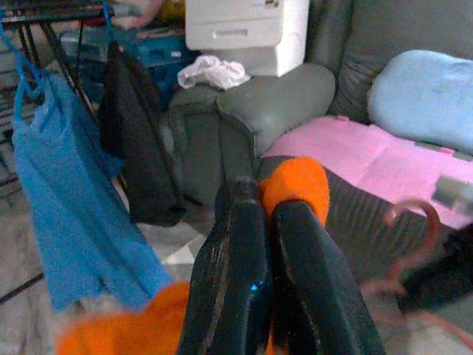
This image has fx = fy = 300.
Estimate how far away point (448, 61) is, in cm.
91.3
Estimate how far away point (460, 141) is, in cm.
92.5
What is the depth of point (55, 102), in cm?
61.2
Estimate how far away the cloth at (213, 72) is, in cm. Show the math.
Physical size ≈ 22.1 cm
Edges: (180, 71), (245, 73)
Size in pixels = √((245 - 180)² + (73 - 71)²) = 65 px
Depth = focal length · physical size / size in pixels = 300 · 22.1 / 65 = 102.0 cm
